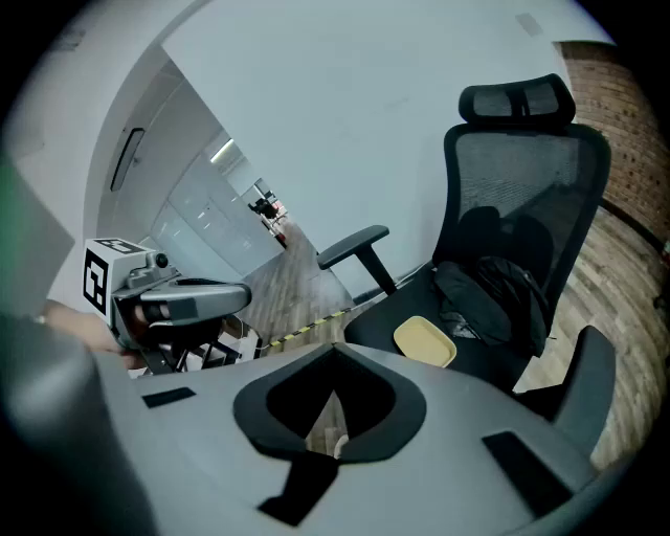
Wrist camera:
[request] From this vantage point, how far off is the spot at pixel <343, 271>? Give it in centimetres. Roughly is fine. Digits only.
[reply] 104
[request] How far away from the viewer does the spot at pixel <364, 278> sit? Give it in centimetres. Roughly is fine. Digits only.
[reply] 109
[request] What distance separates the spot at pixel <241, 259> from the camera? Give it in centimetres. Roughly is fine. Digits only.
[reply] 305
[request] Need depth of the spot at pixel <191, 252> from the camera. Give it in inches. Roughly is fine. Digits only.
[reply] 111
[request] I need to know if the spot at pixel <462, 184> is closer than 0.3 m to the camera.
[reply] no
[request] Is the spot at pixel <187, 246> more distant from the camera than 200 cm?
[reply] yes
